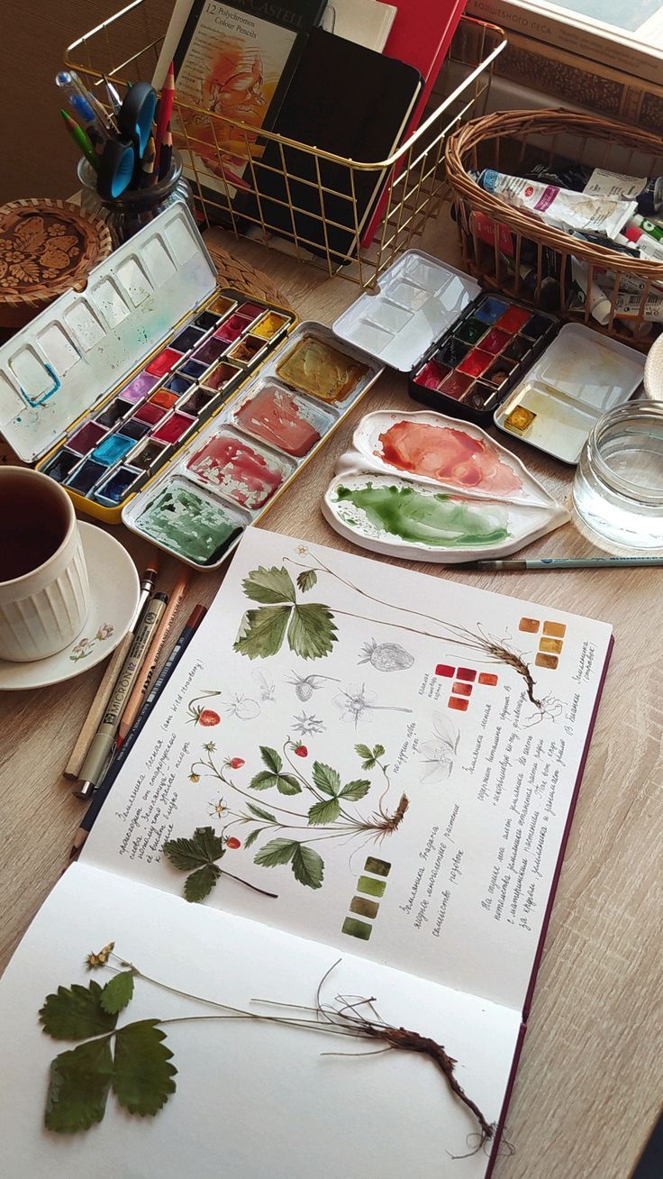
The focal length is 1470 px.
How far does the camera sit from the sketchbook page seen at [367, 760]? Looking through the camera, the sketchbook page seen at [367, 760] is about 73.7 centimeters away.
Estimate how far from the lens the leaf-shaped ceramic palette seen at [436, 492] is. The image puts the leaf-shaped ceramic palette seen at [436, 492] at a depth of 83.2 centimeters.
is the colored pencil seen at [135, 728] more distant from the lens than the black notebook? No
